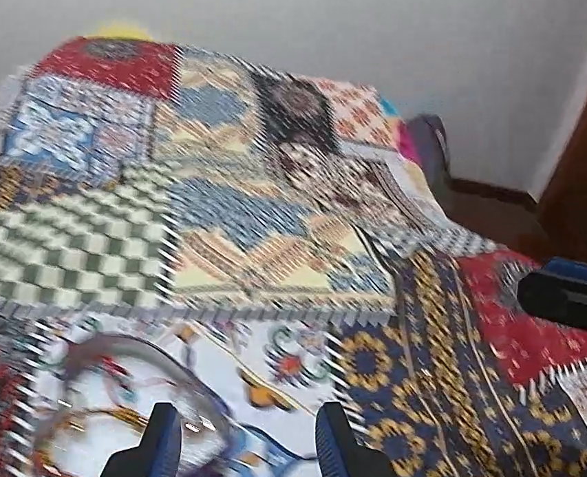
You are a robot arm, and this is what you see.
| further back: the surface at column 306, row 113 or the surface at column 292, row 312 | The surface at column 306, row 113. |
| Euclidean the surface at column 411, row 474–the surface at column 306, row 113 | 0.628 m. |
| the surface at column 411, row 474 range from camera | 0.223 m. |
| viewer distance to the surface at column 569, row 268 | 0.165 m. |
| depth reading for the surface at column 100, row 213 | 0.307 m. |
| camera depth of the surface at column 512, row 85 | 1.683 m. |
